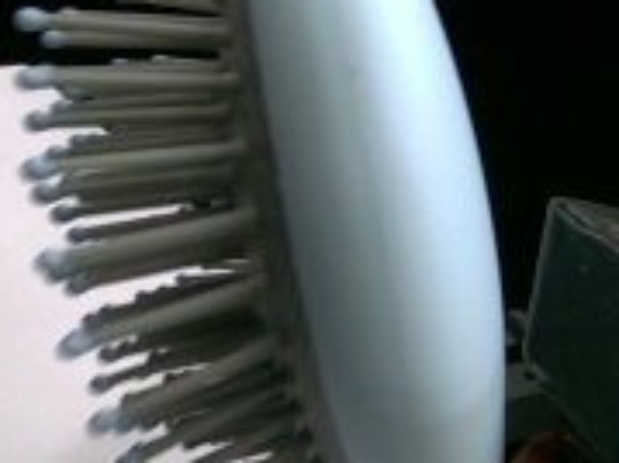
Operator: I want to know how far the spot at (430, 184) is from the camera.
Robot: About 0.078 m.
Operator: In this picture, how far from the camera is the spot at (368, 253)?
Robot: About 0.078 m.
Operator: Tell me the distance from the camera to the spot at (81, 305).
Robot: About 0.401 m.
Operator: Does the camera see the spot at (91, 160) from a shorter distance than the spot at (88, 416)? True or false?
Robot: True.
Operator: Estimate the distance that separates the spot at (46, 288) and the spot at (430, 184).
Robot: About 0.354 m.
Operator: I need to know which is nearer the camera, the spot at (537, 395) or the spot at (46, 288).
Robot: The spot at (537, 395).
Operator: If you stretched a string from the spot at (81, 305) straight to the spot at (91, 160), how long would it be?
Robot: About 0.324 m.
